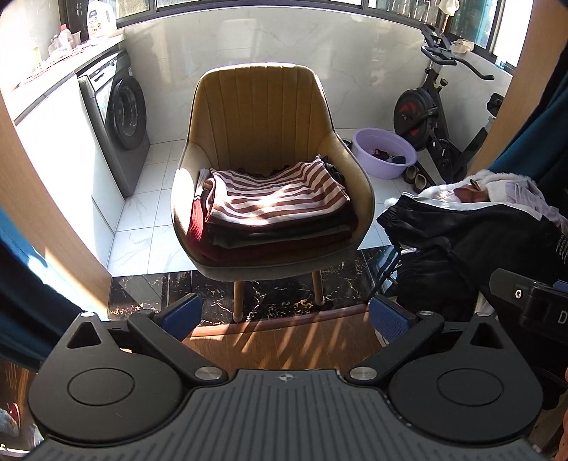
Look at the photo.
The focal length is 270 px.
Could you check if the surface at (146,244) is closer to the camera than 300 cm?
Yes
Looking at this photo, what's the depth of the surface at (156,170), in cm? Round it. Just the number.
159
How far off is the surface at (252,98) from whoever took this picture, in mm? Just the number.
781
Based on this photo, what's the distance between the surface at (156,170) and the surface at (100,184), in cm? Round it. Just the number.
50
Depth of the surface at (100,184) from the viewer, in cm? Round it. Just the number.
112
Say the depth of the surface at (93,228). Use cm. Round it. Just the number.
102
